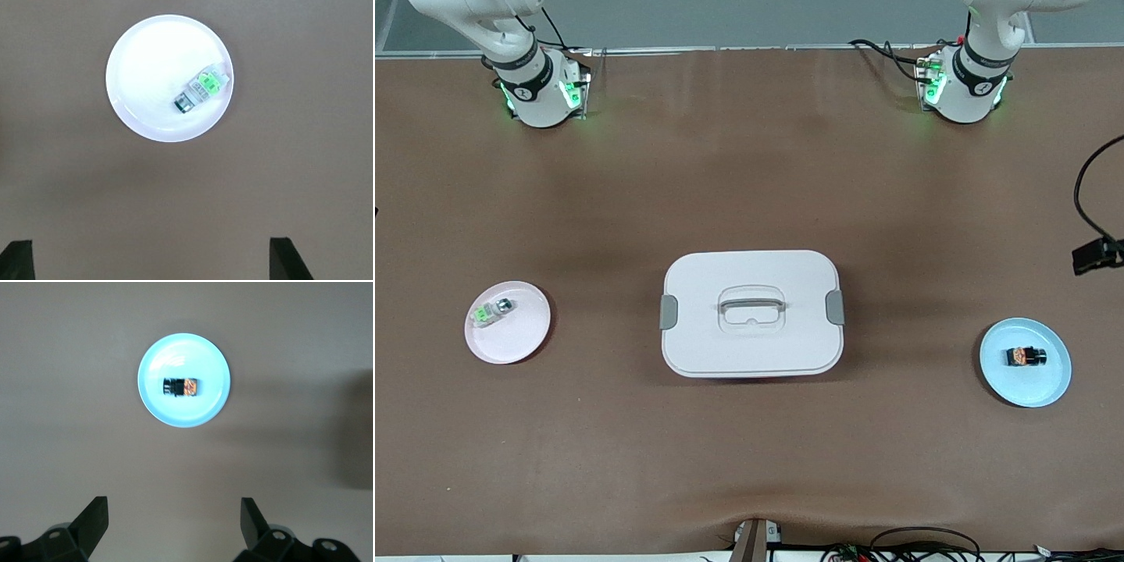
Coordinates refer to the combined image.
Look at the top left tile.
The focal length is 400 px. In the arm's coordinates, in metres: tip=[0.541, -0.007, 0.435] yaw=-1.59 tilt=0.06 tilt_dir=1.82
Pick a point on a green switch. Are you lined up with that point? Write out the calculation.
Green switch: pixel (202, 87)
Where the gripper would land: (185, 103)
Gap right in the picture ~ 0.024 m
Gap up in the picture ~ 0.022 m
Picture right, in the arm's axes = (cos(yaw), sin(yaw)) = (cos(-1.59), sin(-1.59)) = (-0.019, -1.000)
Picture up, in the arm's axes = (-sin(yaw), cos(yaw)) = (1.000, -0.019)
Move = gap right * picture right + gap up * picture up = 0.024 * (-0.019, -1.000) + 0.022 * (1.000, -0.019) = (0.022, -0.024) m
New position = tip + move = (0.541, -0.007) + (0.022, -0.024) = (0.563, -0.031) m
Distance to move = sqrt(0.022**2 + (-0.024)**2) = 0.033 m
Lined up (within 0.02 m)? 0.033 >= 0.02, so no
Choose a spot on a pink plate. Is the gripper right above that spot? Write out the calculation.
Pink plate: pixel (145, 72)
Where the gripper would land: (185, 103)
Gap right in the picture ~ -0.059 m
Gap up in the picture ~ 0.044 m
Picture right, in the arm's axes = (cos(yaw), sin(yaw)) = (cos(-1.59), sin(-1.59)) = (-0.019, -1.000)
Picture up, in the arm's axes = (-sin(yaw), cos(yaw)) = (1.000, -0.019)
Move = gap right * picture right + gap up * picture up = -0.059 * (-0.019, -1.000) + 0.044 * (1.000, -0.019) = (0.045, 0.058) m
New position = tip + move = (0.541, -0.007) + (0.045, 0.058) = (0.586, 0.051) m
Distance to move = sqrt(0.045**2 + 0.058**2) = 0.073 m
Lined up (within 0.02 m)? 0.073 >= 0.02, so no
